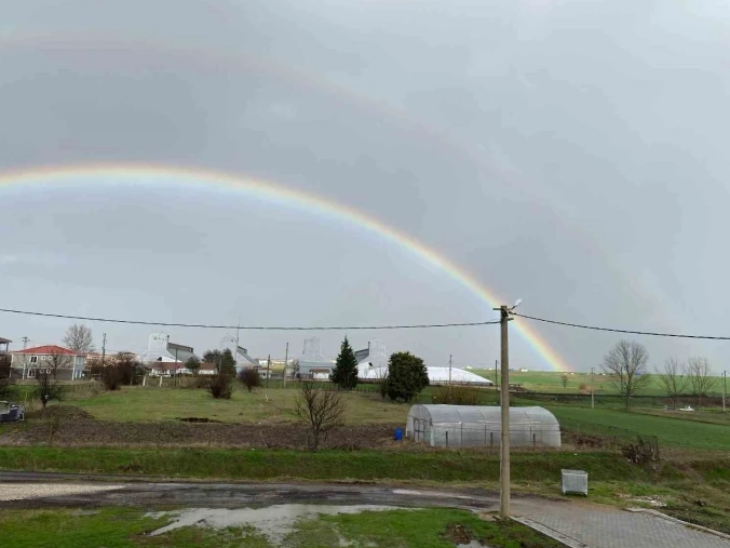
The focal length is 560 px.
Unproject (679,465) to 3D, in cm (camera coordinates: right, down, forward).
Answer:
(2009, 1223, 3539)

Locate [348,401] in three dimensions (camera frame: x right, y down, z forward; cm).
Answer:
(-216, 1670, 7316)

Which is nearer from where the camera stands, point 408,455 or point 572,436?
point 408,455

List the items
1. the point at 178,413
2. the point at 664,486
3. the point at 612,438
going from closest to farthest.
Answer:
the point at 664,486, the point at 612,438, the point at 178,413

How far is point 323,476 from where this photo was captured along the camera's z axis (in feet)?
102

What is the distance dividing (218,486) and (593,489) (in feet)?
60.1

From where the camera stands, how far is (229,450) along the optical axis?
3323cm

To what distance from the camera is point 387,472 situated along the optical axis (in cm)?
3173

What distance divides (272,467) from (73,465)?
10.7m

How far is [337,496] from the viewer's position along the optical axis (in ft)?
80.3

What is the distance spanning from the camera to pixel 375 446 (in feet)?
120

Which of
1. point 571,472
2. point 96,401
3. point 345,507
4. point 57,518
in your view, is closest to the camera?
point 57,518

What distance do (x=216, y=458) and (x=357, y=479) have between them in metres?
8.21

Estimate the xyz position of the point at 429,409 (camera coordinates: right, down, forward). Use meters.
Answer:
(4.40, 9.26, 38.20)

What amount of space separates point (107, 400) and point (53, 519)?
4939cm

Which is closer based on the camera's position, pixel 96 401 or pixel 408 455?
pixel 408 455

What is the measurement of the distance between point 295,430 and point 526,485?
18.5 meters

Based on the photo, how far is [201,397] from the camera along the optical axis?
2927 inches

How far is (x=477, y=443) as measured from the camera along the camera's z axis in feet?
122

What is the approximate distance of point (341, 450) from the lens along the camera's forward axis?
34515 millimetres

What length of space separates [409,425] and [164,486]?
64.4 ft

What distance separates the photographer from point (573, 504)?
2382cm

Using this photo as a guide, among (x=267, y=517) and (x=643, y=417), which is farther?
(x=643, y=417)
